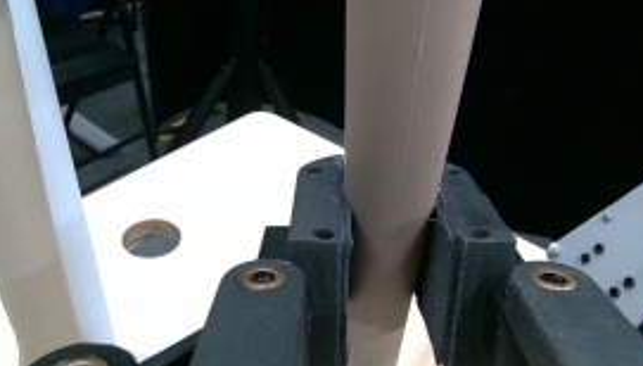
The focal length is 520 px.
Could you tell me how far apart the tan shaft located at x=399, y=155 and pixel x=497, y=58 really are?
1.182 m
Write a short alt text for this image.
Black gripper jaws holding a tan pole-like object near a white board.
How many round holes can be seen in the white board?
One hole
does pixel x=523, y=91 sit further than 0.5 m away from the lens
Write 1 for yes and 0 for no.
1
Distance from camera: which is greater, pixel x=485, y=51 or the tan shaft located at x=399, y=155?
pixel x=485, y=51
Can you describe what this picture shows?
A black robotic gripper holds an upright tan cylinder above a white board with a round hole in it, with a dark background behind.
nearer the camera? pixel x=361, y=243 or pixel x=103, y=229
pixel x=361, y=243
